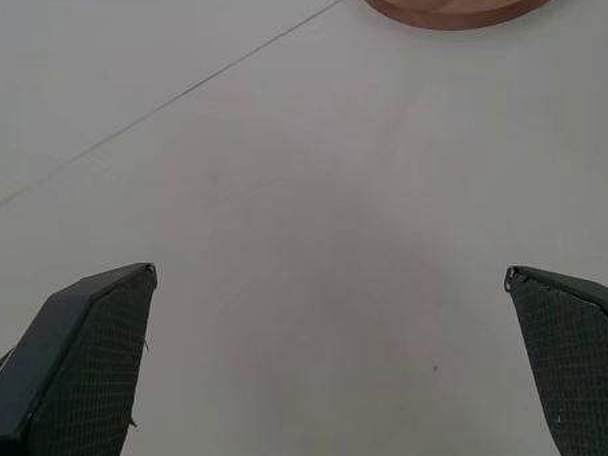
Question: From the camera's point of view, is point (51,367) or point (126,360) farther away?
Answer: point (126,360)

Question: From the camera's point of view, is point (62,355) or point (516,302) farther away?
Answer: point (516,302)

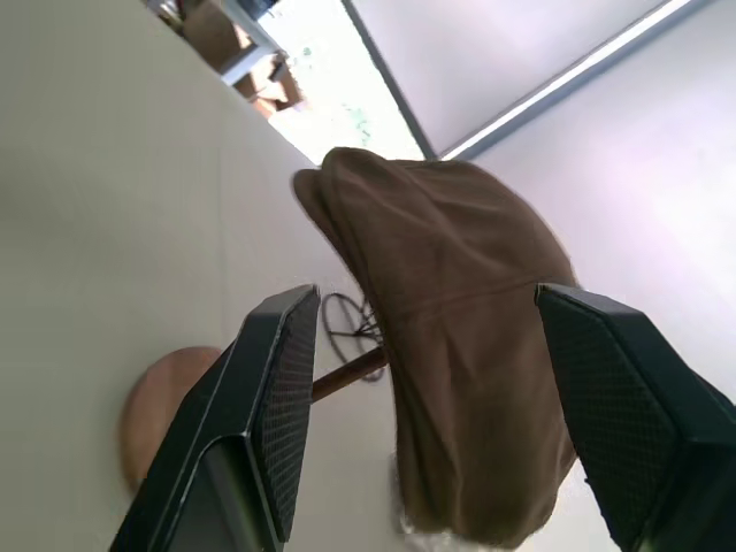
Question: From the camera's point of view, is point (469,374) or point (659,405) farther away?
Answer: point (469,374)

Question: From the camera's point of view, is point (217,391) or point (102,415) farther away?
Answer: point (102,415)

